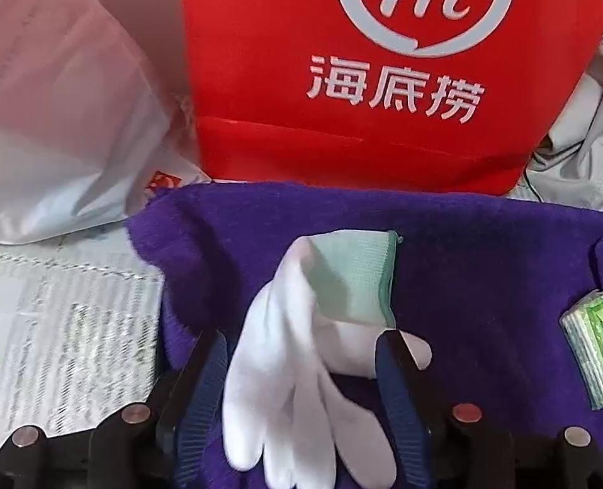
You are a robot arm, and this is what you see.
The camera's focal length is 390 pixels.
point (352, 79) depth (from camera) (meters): 0.186
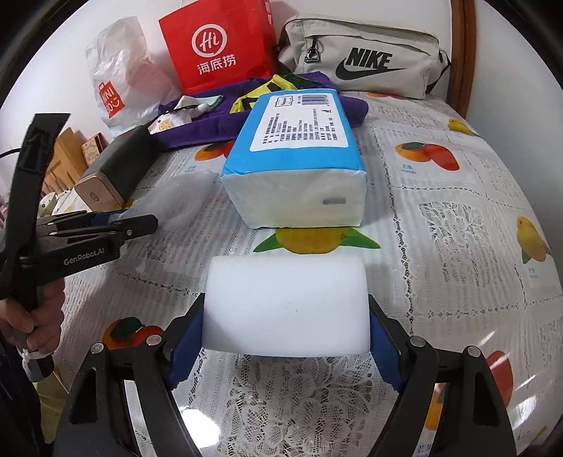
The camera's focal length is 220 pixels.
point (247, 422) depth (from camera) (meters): 0.086
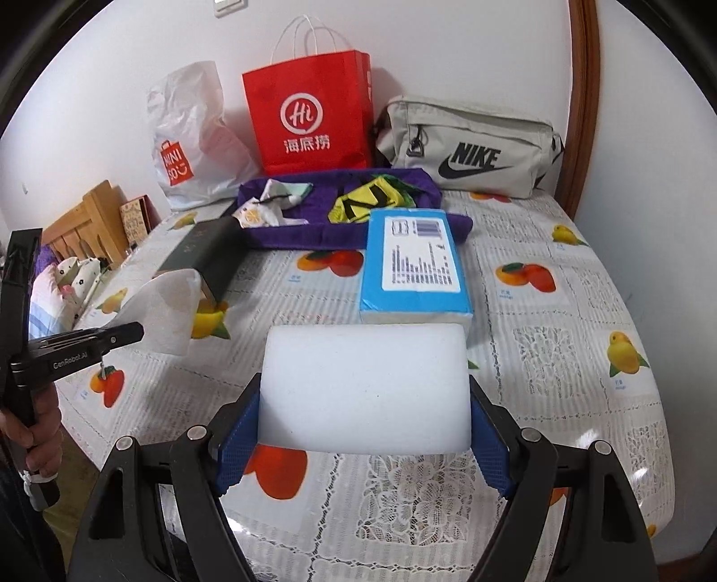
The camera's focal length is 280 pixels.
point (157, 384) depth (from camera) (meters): 0.227
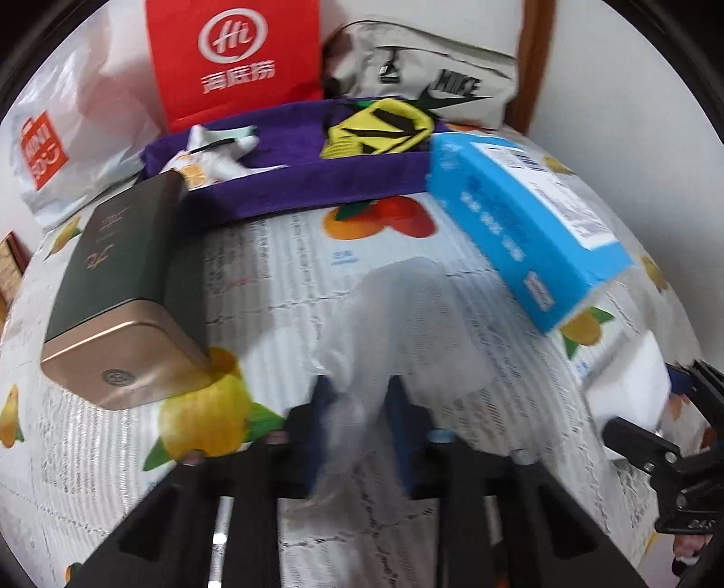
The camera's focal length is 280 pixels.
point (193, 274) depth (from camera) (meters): 0.130
